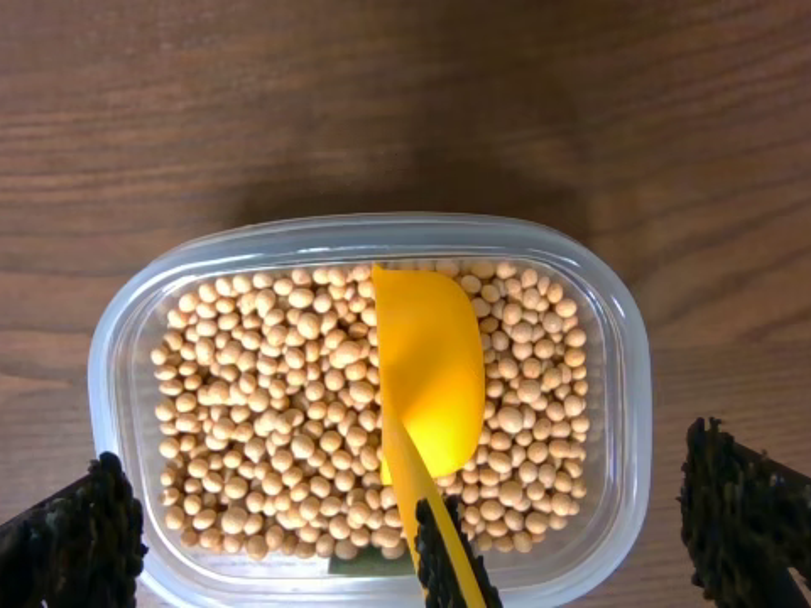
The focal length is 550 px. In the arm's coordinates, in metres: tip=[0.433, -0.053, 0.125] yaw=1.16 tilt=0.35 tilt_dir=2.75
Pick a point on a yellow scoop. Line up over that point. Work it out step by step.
Yellow scoop: at (428, 330)
Going straight down, the gripper lands at: (393, 427)
Gap right in the image ≈ 0.009 m
Gap up in the image ≈ 0.024 m
Image right, in the arm's axes = (cos(yaw), sin(yaw)) = (cos(1.16), sin(1.16)) = (0.399, 0.917)
Image up, in the arm's axes = (-sin(yaw), cos(yaw)) = (-0.917, 0.399)
Move = gap right * image right + gap up * image up = 0.009 * (0.399, 0.917) + 0.024 * (-0.917, 0.399) = (-0.018, 0.018) m
Target = tip + move = (0.433, -0.053) + (-0.018, 0.018) = (0.415, -0.035) m
Length of the move = sqrt((-0.018)^2 + 0.018^2) = 0.025 m
Lined up before the move (within 0.02 m)? 0.025 >= 0.02, so no
